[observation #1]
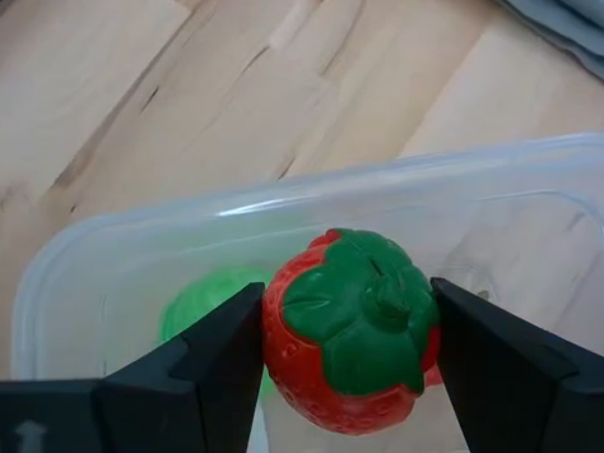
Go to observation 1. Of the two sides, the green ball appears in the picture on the left.
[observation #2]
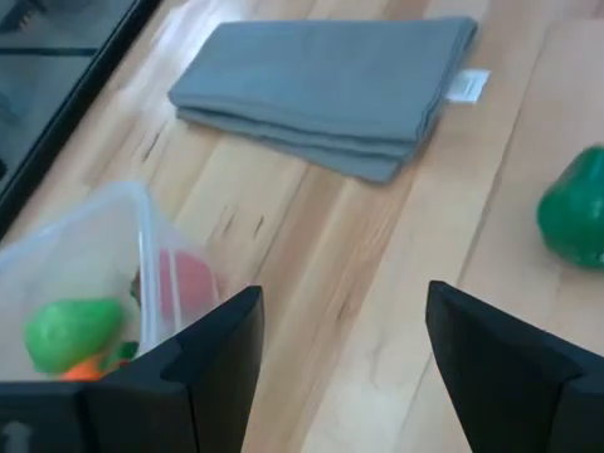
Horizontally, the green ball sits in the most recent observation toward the left.
